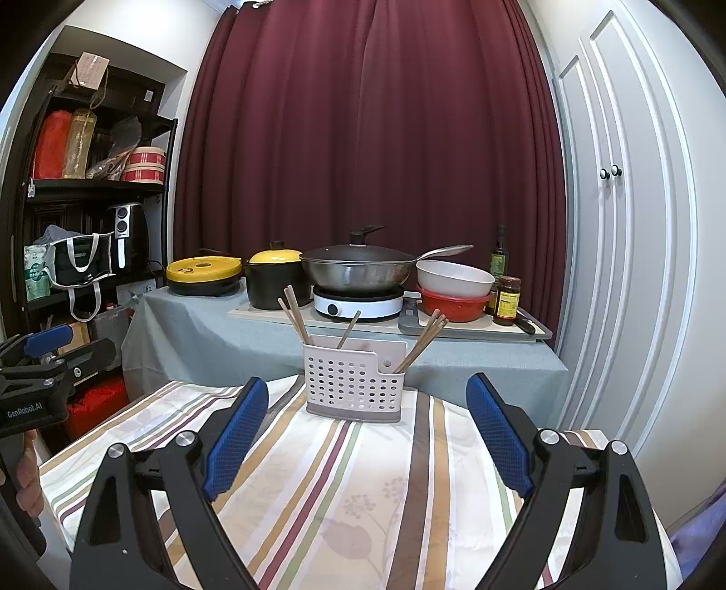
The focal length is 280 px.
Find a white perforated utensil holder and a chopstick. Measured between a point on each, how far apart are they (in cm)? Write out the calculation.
White perforated utensil holder: at (351, 381), depth ≈ 48.6 cm
Chopstick: at (288, 289), depth ≈ 46.7 cm
Gap across the image ≈ 19.7 cm
Depth gap = 48.6 - 46.7 = 1.9 cm
Total distance = √(gap across the image² + depth gap²) = √(19.7² + 1.9²) = 19.8 cm
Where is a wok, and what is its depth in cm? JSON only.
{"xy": [354, 267], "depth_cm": 65.1}
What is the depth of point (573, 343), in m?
0.814
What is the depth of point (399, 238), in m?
1.076
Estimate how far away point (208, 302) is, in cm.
80.6
